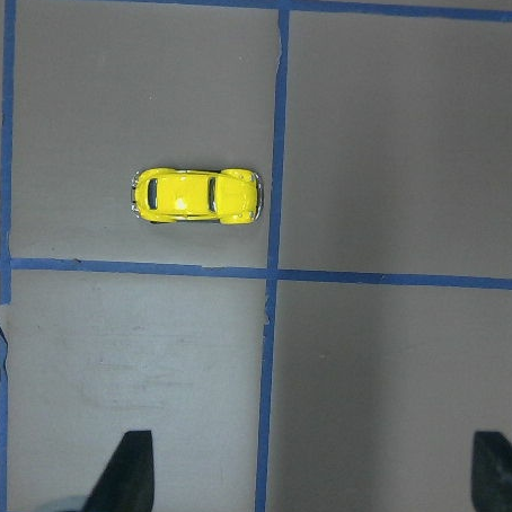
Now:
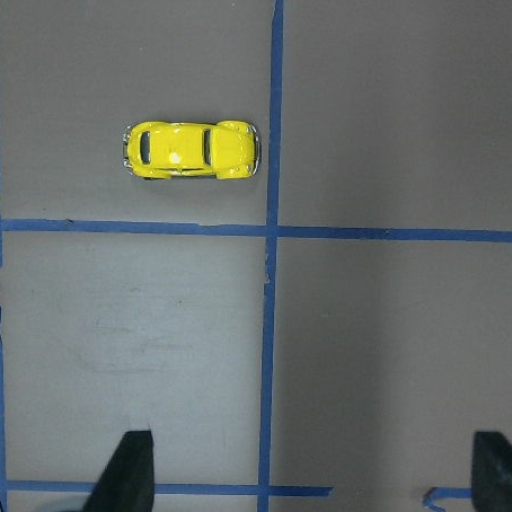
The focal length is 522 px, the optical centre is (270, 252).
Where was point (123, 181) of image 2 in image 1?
[130, 223]
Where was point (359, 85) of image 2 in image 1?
[358, 136]
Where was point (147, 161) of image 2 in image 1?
[153, 207]
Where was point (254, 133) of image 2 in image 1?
[257, 181]
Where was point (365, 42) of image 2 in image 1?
[365, 96]
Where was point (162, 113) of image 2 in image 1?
[170, 159]
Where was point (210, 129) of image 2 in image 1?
[215, 177]
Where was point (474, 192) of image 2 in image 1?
[467, 240]
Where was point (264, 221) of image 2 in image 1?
[265, 264]
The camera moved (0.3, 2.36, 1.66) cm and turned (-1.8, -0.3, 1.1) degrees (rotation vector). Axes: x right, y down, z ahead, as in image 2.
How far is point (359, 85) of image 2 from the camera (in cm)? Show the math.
In image 1: (358, 136)
Lens distortion: small
Without the rotation = (358, 136) rotated by (1.8, 0.3, -1.1) degrees = (359, 117)
Shift in y = 117 − 85 = 32 px
Pixels from centre = 117 − 252 = -135 px
Depth = (focal length × move down − pixels from centre × move ahead) ÷ shift = (522 × 2.36 − (-135) × 1.66) ÷ 32 = (1231.92 − (-224.1)) ÷ 32 = 1456.02 ÷ 32 = 45.5 cm
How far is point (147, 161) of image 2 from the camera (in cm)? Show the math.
In image 1: (153, 207)
Lens distortion: small
Without the rotation = (153, 207) rotated by (1.8, 0.3, -1.1) degrees = (155, 193)
Shift in y = 193 − 161 = 32 px
Pixels from centre = 193 − 252 = -59 px
Depth = (focal length × move down − pixels from centre × move ahead) ÷ shift = (522 × 2.36 − (-59) × 1.66) ÷ 32 = (1231.92 − (-97.94)) ÷ 32 = 1329.86 ÷ 32 = 41.6 cm
